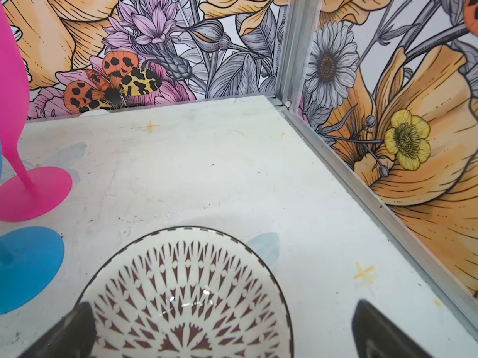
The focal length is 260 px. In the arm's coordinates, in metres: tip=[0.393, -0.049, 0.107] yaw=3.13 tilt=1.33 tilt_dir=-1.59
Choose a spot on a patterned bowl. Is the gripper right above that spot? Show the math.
Patterned bowl: at (185, 296)
Spot straight below the gripper: below the image
Gap right in the image ≈ -0.023 m
Gap up in the image ≈ 0.045 m
Image right, in the arm's axes = (cos(yaw), sin(yaw)) = (cos(3.13), sin(3.13)) = (-1.000, 0.012)
Image up, in the arm's axes = (-sin(yaw), cos(yaw)) = (-0.012, -1.000)
Move = gap right * image right + gap up * image up = -0.023 * (-1.000, 0.012) + 0.045 * (-0.012, -1.000) = (0.022, -0.045) m
Goal = tip + move = (0.393, -0.049) + (0.022, -0.045) = (0.415, -0.094) m
Length of the move = sqrt(0.022^2 + (-0.045)^2) = 0.050 m
Lined up (within 0.02 m)? 0.050 >= 0.02, so no
